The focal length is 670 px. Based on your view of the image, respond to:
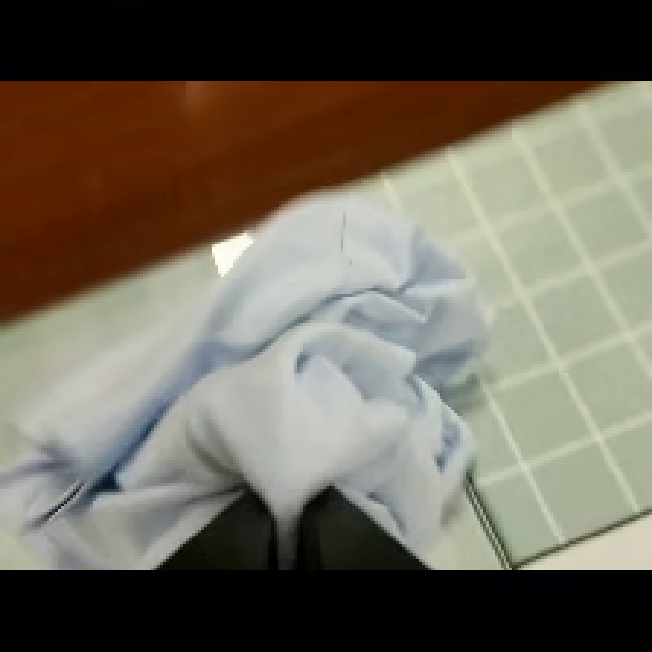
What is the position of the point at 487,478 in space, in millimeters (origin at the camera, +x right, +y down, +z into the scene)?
(126, 72, 410)

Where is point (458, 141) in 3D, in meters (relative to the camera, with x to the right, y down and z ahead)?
(0.140, -0.176, 0.532)

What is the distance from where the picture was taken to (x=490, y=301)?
18.13 inches

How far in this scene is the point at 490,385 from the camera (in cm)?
43.6

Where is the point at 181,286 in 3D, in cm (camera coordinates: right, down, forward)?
(-7.5, -5.6, 49.2)

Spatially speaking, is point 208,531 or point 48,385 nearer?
point 208,531

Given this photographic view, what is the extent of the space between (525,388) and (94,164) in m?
0.38

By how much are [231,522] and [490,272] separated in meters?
0.37

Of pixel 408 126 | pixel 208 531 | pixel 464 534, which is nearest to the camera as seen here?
pixel 208 531

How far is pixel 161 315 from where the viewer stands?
0.48m

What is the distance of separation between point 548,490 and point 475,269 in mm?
160

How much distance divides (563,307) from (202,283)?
254 millimetres

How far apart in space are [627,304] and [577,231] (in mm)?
63

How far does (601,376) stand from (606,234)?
0.11 metres

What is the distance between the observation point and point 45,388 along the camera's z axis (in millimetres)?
455

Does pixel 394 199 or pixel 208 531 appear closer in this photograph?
pixel 208 531

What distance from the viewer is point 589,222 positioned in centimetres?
47.7

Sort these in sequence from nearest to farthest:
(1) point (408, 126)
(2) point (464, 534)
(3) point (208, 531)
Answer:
(3) point (208, 531), (2) point (464, 534), (1) point (408, 126)

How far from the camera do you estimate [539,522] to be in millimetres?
398

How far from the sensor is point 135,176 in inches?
21.55

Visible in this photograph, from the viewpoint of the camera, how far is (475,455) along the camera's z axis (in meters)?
0.42

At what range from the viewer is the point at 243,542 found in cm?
14.3
